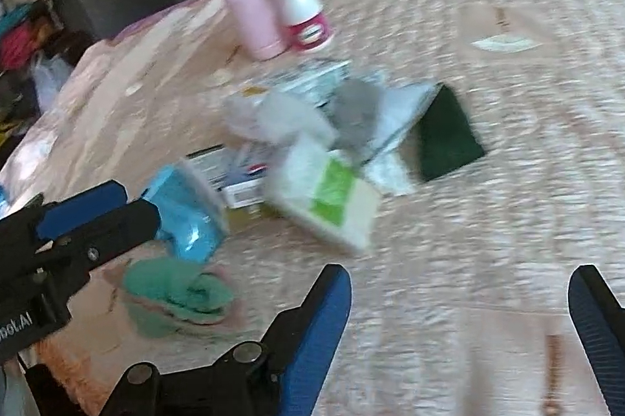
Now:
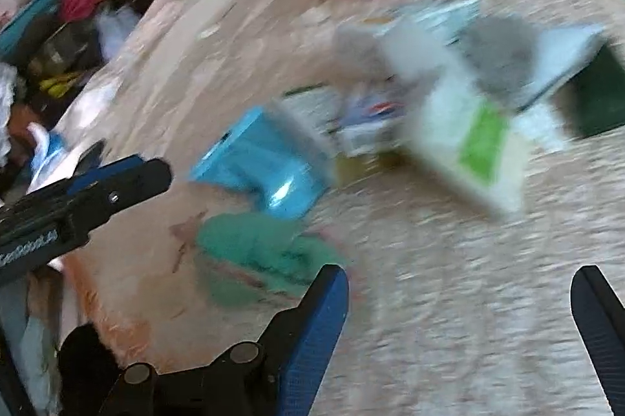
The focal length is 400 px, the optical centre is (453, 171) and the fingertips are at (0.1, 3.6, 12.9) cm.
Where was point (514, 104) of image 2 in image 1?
[361, 158]
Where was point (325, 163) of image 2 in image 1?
[218, 215]
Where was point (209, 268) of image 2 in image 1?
[135, 306]
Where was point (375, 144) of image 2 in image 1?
[251, 199]
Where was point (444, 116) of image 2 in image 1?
[299, 174]
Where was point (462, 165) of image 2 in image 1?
[312, 213]
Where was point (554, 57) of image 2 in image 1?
[393, 115]
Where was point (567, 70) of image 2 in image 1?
[403, 126]
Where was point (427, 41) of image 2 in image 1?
[295, 107]
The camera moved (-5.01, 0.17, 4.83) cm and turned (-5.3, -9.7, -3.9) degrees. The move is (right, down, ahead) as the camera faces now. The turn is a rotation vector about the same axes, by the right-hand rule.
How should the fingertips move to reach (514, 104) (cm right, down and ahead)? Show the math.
Match in image 1: (361, 158)
Lens distortion: small
With the camera's turn undone = (361, 158) rotated by (5.3, 9.7, 3.9) degrees = (432, 118)
Parallax in x = 432 - 514 = -82 px
Pixels from centre = 432 - 453 = -21 px
Depth = (focal length * move right - pixels from centre * move ahead) / parallax = (400 * (-5.01) - (-21) * 4.83) / (-82) = (-2004 - (-101.43)) / (-82) = -1902.57 / (-82) = 23.2 cm
Right of the camera = (x - centre x) * depth / focal length = (514 - 453) * 23.2 / 400 = 3.5 cm
Down from the camera = (y - centre y) * depth / focal length = (104 - 171) * 23.2 / 400 = -3.9 cm
From the fingertips = (right, down, depth) - fingertips = (3.5, -3.9, 23.2) - (0.1, 3.6, 12.9) = (3.4, -7.5, 10.3) cm
Between the fingers? no
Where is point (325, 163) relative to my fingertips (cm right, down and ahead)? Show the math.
Match in image 1: (218, 215)
Lens distortion: too large to triangulate
Depth by eye ~ 23.5 cm
Right of the camera ~ -7.8 cm
Down from the camera ~ -0.5 cm
From the fingertips = (right, down, depth) - fingertips = (-7.8, -0.5, 23.5) - (0.1, 3.6, 12.9) = (-7.9, -4.1, 10.6) cm
Between the fingers? no
